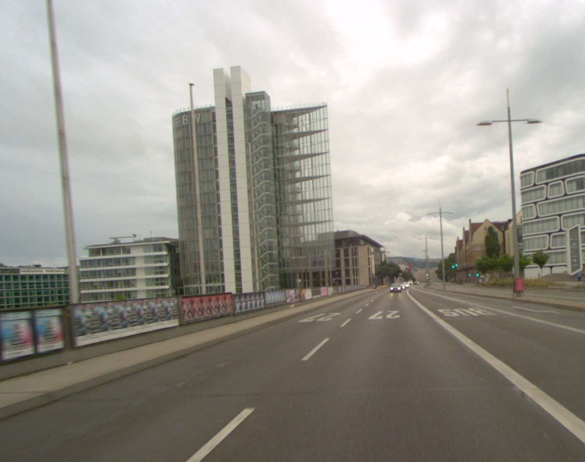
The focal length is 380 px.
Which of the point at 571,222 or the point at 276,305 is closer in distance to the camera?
the point at 276,305

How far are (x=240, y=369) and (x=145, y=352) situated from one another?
3.58 meters

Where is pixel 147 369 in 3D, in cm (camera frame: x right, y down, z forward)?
(-281, 285, 829)

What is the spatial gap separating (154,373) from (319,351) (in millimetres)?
3480

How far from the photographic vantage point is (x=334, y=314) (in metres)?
19.6

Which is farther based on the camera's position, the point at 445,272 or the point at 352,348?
the point at 445,272

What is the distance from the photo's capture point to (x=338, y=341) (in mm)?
10485

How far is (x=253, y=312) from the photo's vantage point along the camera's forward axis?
18120mm

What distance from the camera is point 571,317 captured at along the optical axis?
37.4 feet

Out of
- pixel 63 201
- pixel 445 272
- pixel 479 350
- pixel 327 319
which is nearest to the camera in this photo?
pixel 479 350

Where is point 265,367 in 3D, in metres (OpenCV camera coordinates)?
(-0.51, 2.80, 7.79)

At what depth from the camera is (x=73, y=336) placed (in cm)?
877

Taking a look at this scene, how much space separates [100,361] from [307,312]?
13690 millimetres

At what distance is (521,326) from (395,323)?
15.9ft

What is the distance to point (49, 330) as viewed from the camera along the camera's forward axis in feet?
27.4

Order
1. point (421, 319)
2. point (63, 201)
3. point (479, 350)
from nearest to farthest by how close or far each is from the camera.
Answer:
point (479, 350)
point (63, 201)
point (421, 319)

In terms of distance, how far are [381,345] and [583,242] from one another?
75818 mm

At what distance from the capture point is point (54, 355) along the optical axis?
827 cm

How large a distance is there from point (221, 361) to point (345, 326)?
20.8 feet

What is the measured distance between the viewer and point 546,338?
313 inches

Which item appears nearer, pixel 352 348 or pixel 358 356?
pixel 358 356

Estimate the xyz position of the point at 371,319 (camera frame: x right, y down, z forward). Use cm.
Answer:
(347, 388, 1609)

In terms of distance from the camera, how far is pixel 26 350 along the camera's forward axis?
25.6 feet
